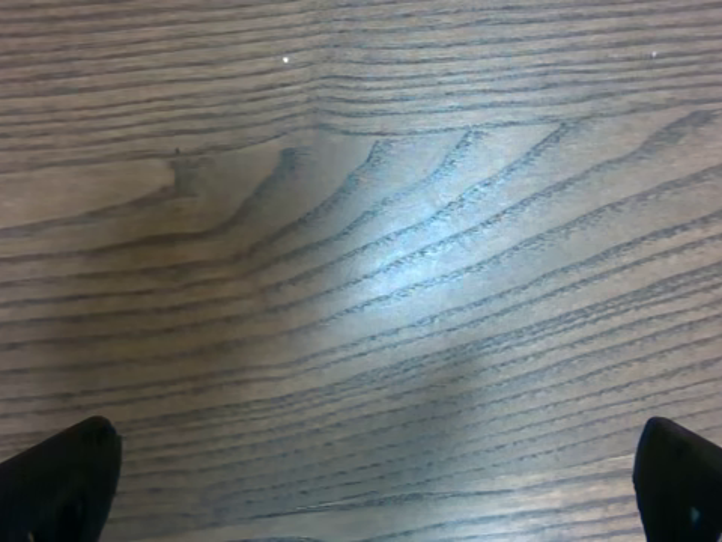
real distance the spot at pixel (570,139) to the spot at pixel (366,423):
12.0 cm
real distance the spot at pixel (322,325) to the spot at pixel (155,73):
9.8 cm
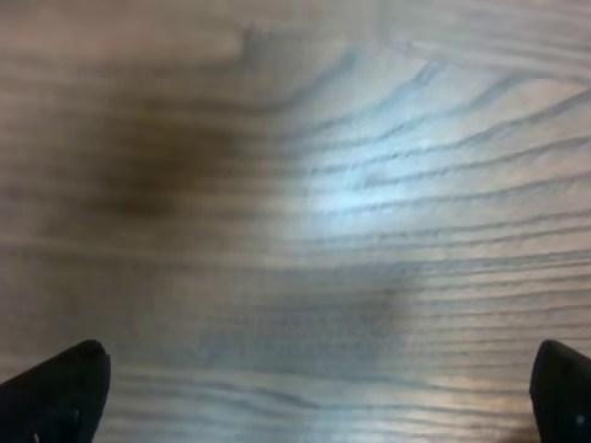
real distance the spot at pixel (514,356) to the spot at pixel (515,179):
7.2 cm
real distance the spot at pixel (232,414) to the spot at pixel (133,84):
12.7 cm
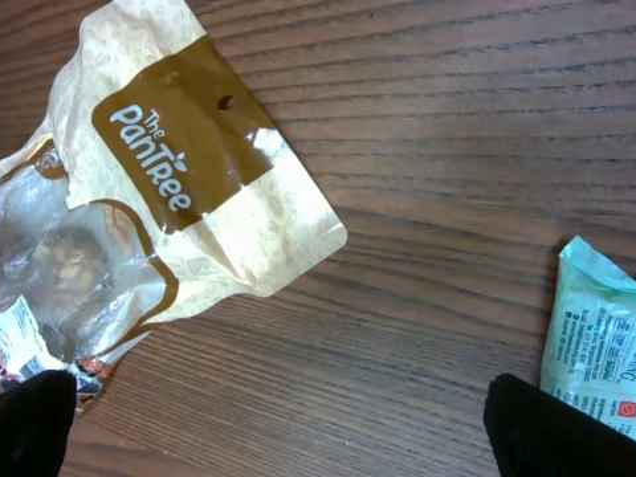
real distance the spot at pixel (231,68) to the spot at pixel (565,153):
13.6 cm
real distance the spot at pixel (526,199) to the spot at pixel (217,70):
13.6 cm
